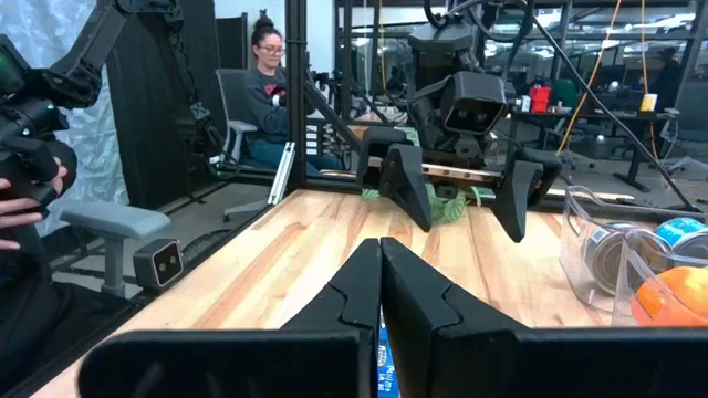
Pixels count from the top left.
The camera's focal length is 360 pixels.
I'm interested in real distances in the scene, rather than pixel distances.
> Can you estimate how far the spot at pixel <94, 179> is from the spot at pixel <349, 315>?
280.7 centimeters
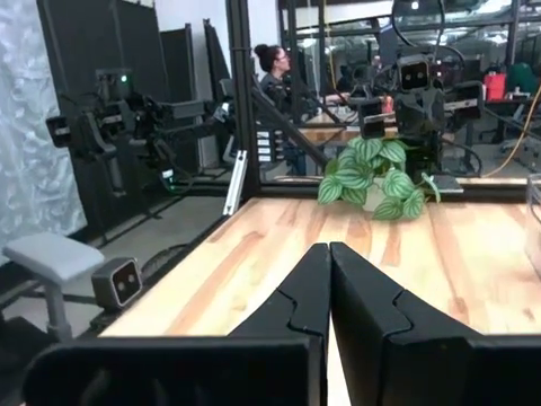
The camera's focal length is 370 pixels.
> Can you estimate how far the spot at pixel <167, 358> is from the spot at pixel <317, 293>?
4.1 centimeters
